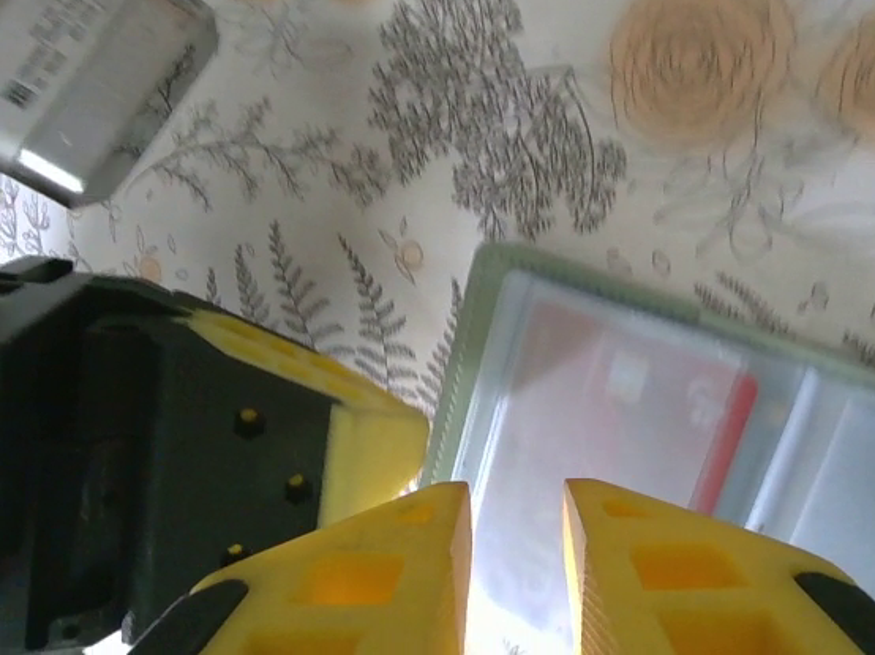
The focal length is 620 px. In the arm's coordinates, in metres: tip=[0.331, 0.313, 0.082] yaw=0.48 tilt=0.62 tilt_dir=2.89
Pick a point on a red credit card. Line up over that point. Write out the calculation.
Red credit card: at (632, 403)
Where the gripper would land: (631, 418)
Gap right in the picture ≈ 0.000 m
Gap up in the picture ≈ 0.004 m
Picture right, in the arm's axes = (cos(yaw), sin(yaw)) = (cos(0.48), sin(0.48)) = (0.887, 0.462)
Picture up, in the arm's axes = (-sin(yaw), cos(yaw)) = (-0.462, 0.887)
Move = gap right × picture right + gap up × picture up = 0.000 × (0.887, 0.462) + 0.004 × (-0.462, 0.887) = (-0.002, 0.004) m
Target = tip + move = (0.331, 0.313) + (-0.002, 0.004) = (0.329, 0.317) m
Length of the move = √((-0.002)² + 0.004²) = 0.004 m
Already lined up (within 0.02 m)? 0.004 < 0.02, so yes
